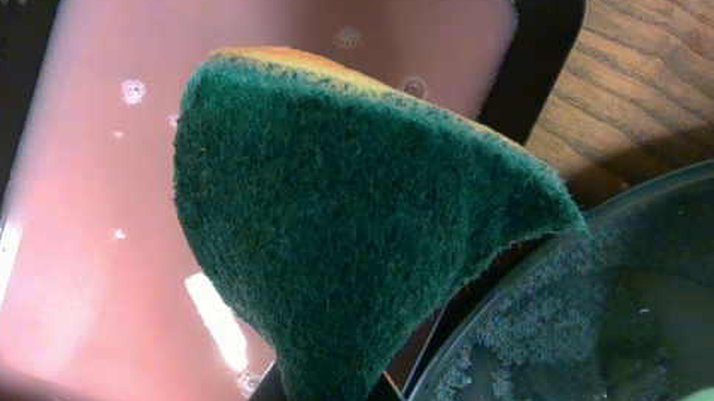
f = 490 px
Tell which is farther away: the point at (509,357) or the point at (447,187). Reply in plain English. The point at (509,357) is further away.
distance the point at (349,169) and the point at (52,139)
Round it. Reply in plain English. Approximately 18 centimeters.
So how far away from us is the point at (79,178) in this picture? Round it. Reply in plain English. Its depth is about 20 centimeters.
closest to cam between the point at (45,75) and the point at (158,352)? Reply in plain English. That would be the point at (45,75).
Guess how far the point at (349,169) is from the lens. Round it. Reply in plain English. Roughly 7 centimeters from the viewpoint.
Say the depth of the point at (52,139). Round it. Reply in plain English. Looks like 19 centimeters.
